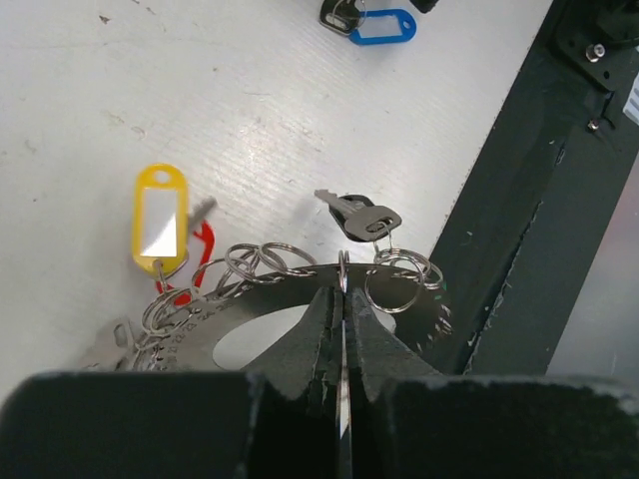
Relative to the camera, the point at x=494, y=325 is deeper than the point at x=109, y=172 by 0.058 m.
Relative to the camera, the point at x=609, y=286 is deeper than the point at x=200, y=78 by 0.075 m.
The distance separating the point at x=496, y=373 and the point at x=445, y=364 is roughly 0.043 m.
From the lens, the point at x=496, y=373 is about 0.297 m away.
